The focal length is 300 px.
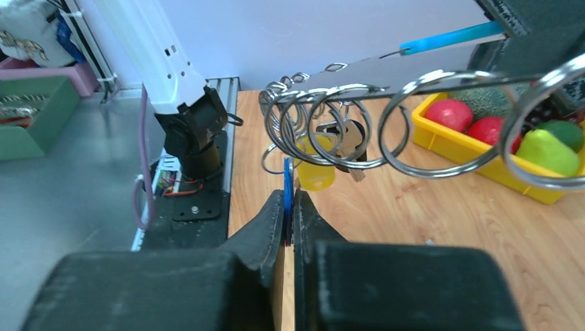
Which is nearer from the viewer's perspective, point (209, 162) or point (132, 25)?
point (132, 25)

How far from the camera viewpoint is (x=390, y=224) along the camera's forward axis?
42.1 centimetres

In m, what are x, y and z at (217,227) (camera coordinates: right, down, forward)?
(-0.103, 0.092, 0.425)

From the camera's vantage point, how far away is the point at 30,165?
0.528 meters

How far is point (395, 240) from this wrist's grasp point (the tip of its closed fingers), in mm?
308

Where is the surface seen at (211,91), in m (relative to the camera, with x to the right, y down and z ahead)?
(-0.106, -0.098, 0.401)

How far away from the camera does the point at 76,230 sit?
1.407 feet

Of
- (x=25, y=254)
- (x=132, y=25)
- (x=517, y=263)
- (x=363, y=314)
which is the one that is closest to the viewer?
(x=363, y=314)

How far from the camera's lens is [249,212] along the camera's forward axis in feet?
1.465

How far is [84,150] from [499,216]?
2.321ft

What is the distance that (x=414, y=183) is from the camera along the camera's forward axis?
0.472 m

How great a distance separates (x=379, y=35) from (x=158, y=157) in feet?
1.766

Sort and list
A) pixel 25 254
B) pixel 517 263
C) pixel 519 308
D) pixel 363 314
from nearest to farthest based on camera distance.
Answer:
1. pixel 363 314
2. pixel 519 308
3. pixel 517 263
4. pixel 25 254

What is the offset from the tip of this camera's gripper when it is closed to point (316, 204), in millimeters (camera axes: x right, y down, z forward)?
(47, 44, 302)

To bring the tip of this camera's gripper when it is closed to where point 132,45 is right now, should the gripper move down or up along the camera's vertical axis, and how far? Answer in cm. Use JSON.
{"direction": "up", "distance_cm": 15.2}

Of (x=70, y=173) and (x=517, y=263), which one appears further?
(x=70, y=173)

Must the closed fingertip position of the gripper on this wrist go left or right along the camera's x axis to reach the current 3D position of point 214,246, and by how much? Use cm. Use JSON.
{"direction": "left", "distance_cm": 9.7}

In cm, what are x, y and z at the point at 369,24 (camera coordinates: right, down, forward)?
(17.6, -30.7, 64.8)

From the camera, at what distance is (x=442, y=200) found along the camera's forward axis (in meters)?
0.447

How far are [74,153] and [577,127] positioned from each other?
0.856 meters

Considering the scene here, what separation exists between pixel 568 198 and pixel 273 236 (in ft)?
1.809

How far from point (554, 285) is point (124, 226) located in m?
0.569

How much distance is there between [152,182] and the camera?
493 millimetres

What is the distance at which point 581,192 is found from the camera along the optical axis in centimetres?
44.7

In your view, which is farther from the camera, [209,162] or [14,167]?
[14,167]

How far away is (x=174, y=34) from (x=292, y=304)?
0.352 metres

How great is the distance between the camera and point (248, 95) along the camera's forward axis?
67.2 centimetres
